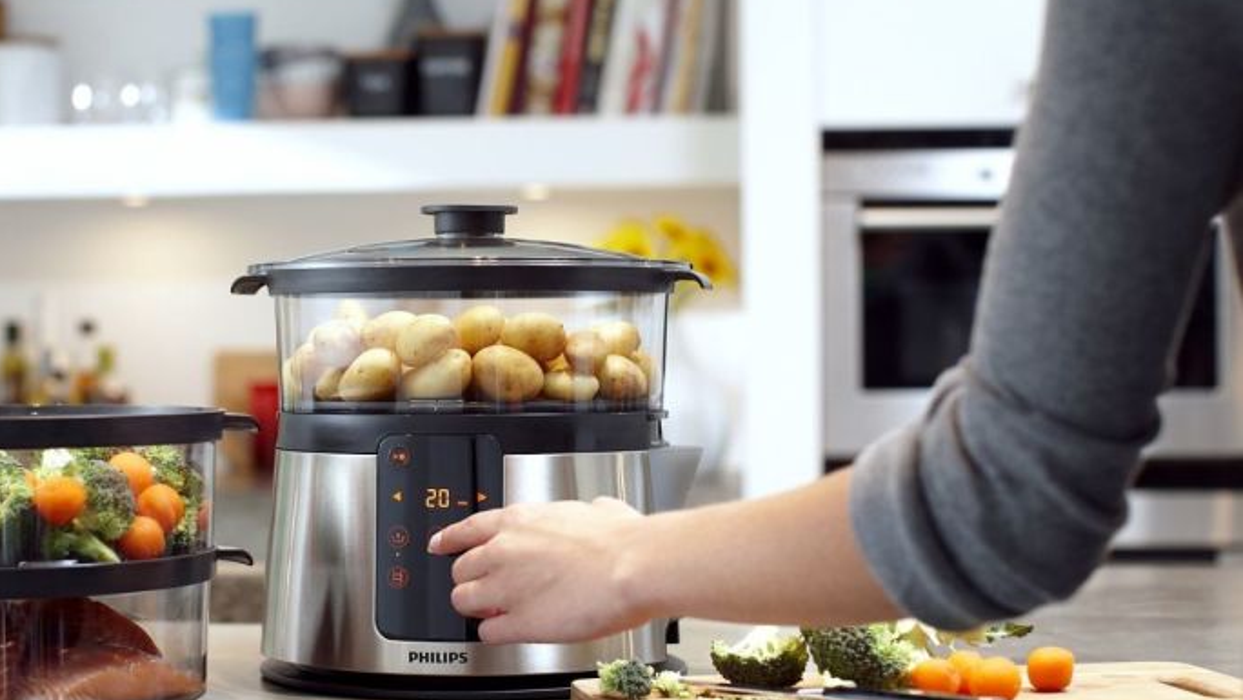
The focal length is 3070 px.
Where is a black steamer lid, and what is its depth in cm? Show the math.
Location: (467, 262)
Endpoints: (231, 284), (707, 280)
Apparent span = sqrt((707 - 231)^2 + (284 - 280)^2) = 476 px
Real span: about 28.7 cm
Depth = focal length * real span / apparent span = 3070 * 28.7 / 476 = 185.1 cm
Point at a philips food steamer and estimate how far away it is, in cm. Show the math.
Location: (453, 442)
Endpoints: (333, 690), (547, 242)
Apparent span = sqrt((547 - 333)^2 + (690 - 242)^2) = 496 px
Real span: about 29.7 cm
Depth = focal length * real span / apparent span = 3070 * 29.7 / 496 = 183.8 cm
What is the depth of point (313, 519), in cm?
185.8
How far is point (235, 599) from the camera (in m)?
2.90
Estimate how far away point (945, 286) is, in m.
3.94
